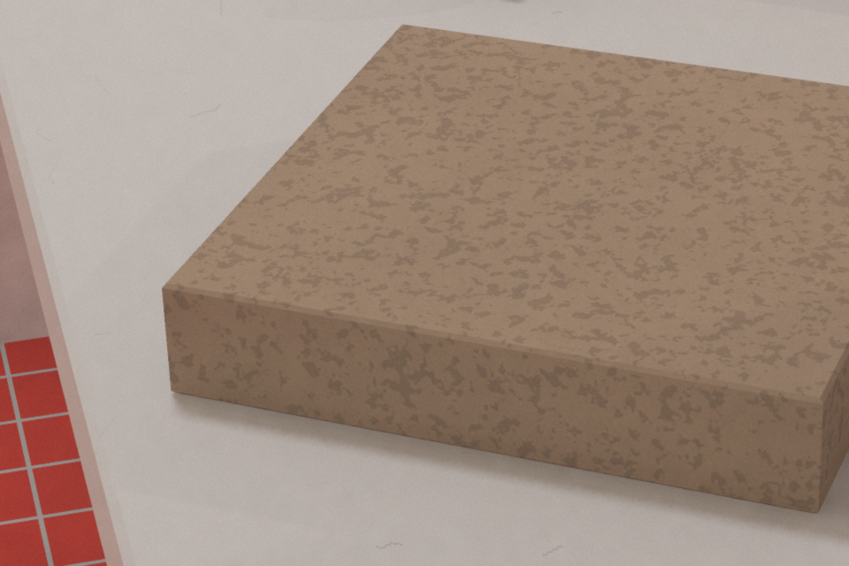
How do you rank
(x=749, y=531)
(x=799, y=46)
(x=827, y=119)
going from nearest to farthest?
(x=749, y=531) → (x=827, y=119) → (x=799, y=46)

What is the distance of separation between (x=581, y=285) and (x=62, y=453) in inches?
46.67

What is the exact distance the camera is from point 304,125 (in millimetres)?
689

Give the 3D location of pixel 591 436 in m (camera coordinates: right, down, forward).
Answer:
(0.032, 0.029, 0.553)

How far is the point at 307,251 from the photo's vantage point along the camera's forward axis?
584 mm

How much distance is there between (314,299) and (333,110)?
0.082m

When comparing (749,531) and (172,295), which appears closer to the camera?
(749,531)

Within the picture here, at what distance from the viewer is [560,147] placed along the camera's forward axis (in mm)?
619

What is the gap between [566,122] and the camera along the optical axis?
2.064ft

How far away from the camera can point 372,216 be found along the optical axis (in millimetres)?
596

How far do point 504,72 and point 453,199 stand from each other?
0.196ft

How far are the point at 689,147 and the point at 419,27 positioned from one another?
0.086m

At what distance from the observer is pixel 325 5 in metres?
0.747

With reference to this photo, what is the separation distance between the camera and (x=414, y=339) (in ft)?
1.829

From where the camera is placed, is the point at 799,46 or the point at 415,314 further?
the point at 799,46

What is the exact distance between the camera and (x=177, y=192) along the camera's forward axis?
2.171 ft

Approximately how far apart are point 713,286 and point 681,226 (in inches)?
0.98

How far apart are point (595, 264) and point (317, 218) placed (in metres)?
0.060

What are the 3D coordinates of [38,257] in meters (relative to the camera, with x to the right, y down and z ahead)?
(-0.088, -0.006, 0.659)

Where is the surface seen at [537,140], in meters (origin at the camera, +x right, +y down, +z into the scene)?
(0.024, -0.031, 0.623)

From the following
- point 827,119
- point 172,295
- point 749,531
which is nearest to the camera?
point 749,531

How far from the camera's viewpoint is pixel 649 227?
1.928ft
